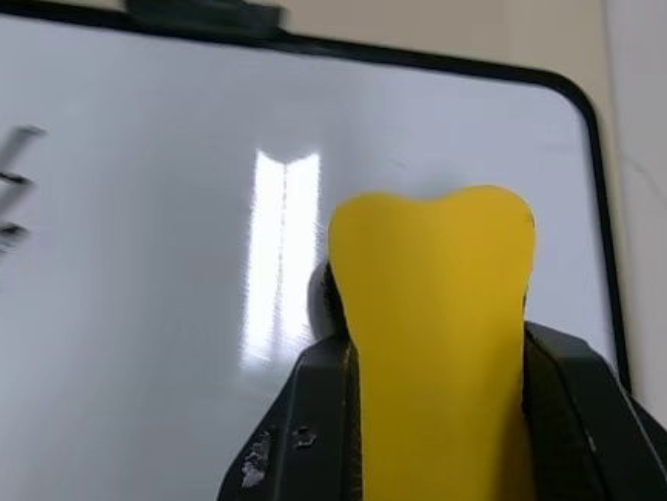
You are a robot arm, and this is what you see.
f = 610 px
How far does the point at <522, 228> lie from the point of view of this shot (centimeters)?
Around 9.9 cm
Give the depth of the point at <236, 14> relative to the camera. [centimeters]
Around 13.2 cm
how far away is the point at <630, 361> from the camera in this shot
[centimeters]
Around 12.2 cm
